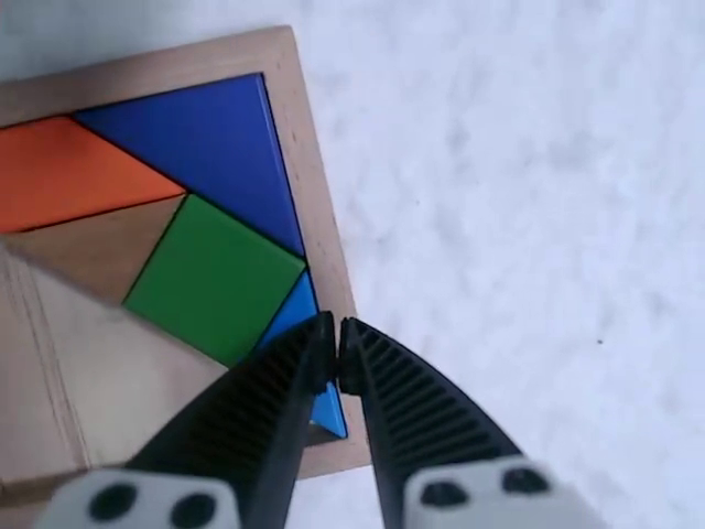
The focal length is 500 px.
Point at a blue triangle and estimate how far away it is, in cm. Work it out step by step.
Position in the image: (204, 138)
Endpoints: (188, 188), (257, 74)
Size in pixels = sqrt((257 - 188)**2 + (188 - 74)**2) = 133 px
Physical size ~ 3.5 cm
Depth = focal length * physical size / size in pixels = 500 * 3.5 / 133 = 13.2 cm
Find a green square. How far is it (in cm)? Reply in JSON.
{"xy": [214, 277], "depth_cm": 13.7}
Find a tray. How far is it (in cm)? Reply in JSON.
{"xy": [314, 220], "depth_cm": 13.8}
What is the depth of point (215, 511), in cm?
7.1
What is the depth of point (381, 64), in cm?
14.1
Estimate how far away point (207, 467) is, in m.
0.083
